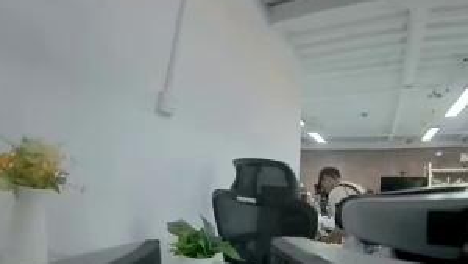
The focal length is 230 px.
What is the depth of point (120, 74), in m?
0.813
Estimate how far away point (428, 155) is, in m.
5.437
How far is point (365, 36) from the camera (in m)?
2.348
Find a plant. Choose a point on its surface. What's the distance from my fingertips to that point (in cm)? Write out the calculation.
Where the fingertips would meet: pixel (236, 236), depth ≈ 11.0 cm
Plant: pixel (200, 246), depth ≈ 56.3 cm
Forward = object depth - fingertip depth = 56.3 - 11.0 = 45.3 cm
Right of the fingertips ≈ -5.8 cm
Down from the fingertips ≈ 24.7 cm
Total distance = √(forward² + right² + down²) = √(45.3² + (-5.8)² + 24.7²) = 51.9 cm
